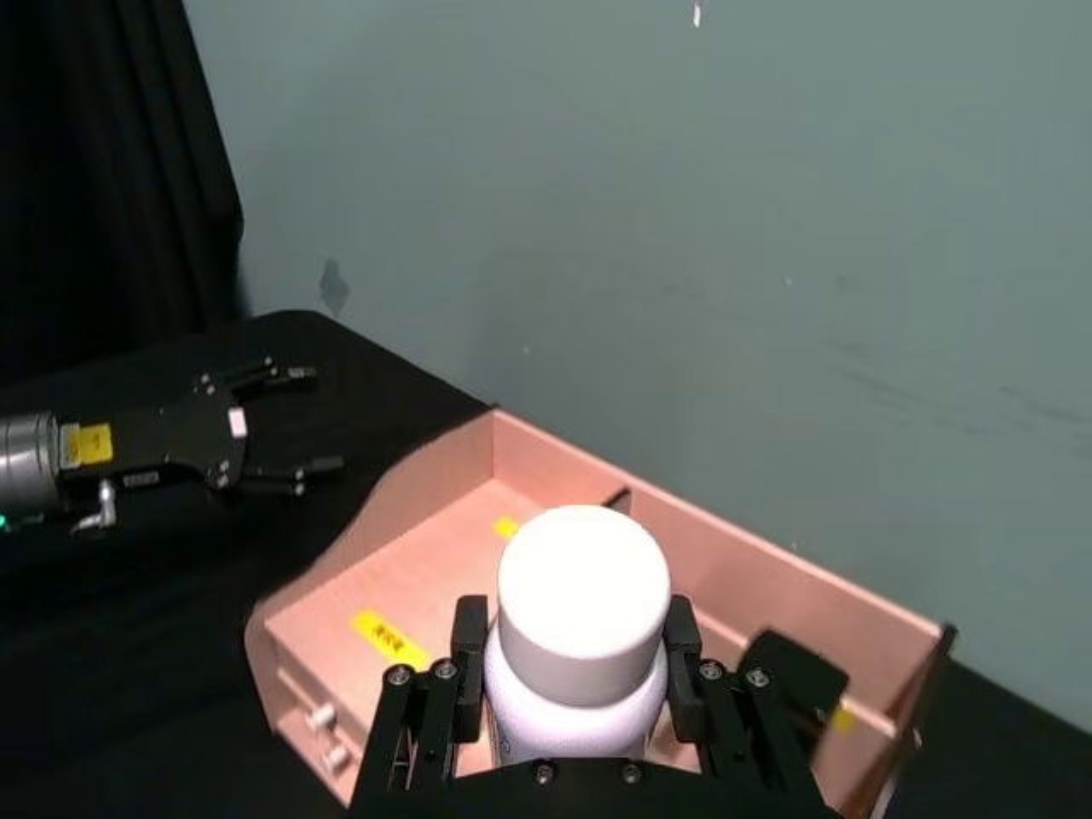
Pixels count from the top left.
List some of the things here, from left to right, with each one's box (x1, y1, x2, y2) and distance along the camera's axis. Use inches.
- black curtain: [0, 0, 242, 384], 35.4 in
- pink wooden tray: [246, 411, 950, 817], 16.3 in
- black plastic object: [741, 630, 848, 756], 9.8 in

